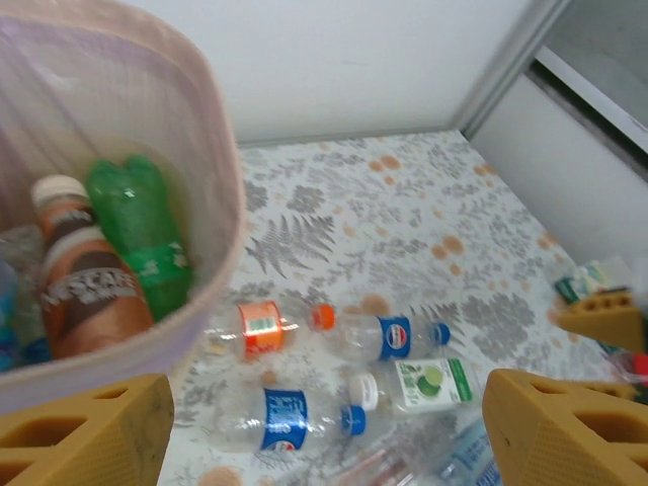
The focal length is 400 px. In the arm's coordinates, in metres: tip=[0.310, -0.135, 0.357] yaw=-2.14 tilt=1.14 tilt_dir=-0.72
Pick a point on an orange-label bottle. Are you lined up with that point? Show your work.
Orange-label bottle: pixel (264, 326)
Spot straight below the gripper: below the image
Error right in the image ≈ 0.027 m
Error up in the image ≈ 0.162 m
Image right, in the arm's axes = (cos(yaw), sin(yaw)) = (cos(-2.14), sin(-2.14)) = (-0.539, -0.842)
Image up, in the arm's axes = (-sin(yaw), cos(yaw)) = (0.842, -0.539)
Move = error right × image right + error up × image up = 0.027 × (-0.539, -0.842) + 0.162 × (0.842, -0.539) = (0.122, -0.110) m
New position = tip + move = (0.310, -0.135) + (0.122, -0.110) = (0.432, -0.245) m
Length of the move = √(0.122² + (-0.110)²) = 0.164 m
Lined up (within 0.02 m)? 0.164 ≥ 0.02, so no
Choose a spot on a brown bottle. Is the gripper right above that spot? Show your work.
Brown bottle: pixel (86, 287)
Spot straight below the gripper: below the image
Error right in the image ≈ -0.103 m
Error up in the image ≈ 0.093 m
Image right, in the arm's axes = (cos(yaw), sin(yaw)) = (cos(-2.14), sin(-2.14)) = (-0.539, -0.842)
Image up, in the arm's axes = (-sin(yaw), cos(yaw)) = (0.842, -0.539)
Move = error right × image right + error up × image up = -0.103 × (-0.539, -0.842) + 0.093 × (0.842, -0.539) = (0.134, 0.037) m
New position = tip + move = (0.310, -0.135) + (0.134, 0.037) = (0.444, -0.098) m
Length of the move = √(0.134² + 0.037²) = 0.139 m
Lined up (within 0.02 m)? 0.139 ≥ 0.02, so no
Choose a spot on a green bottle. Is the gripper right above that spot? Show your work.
Green bottle: pixel (137, 231)
Spot straight below the gripper: below the image
Error right in the image ≈ -0.096 m
Error up in the image ≈ 0.165 m
Image right, in the arm's axes = (cos(yaw), sin(yaw)) = (cos(-2.14), sin(-2.14)) = (-0.539, -0.842)
Image up, in the arm's axes = (-sin(yaw), cos(yaw)) = (0.842, -0.539)
Move = error right × image right + error up × image up = -0.096 × (-0.539, -0.842) + 0.165 × (0.842, -0.539) = (0.191, -0.008) m
New position = tip + move = (0.310, -0.135) + (0.191, -0.008) = (0.501, -0.143) m
Length of the move = √(0.191² + (-0.008)²) = 0.191 m
Lined up (within 0.02 m)? 0.191 ≥ 0.02, so no
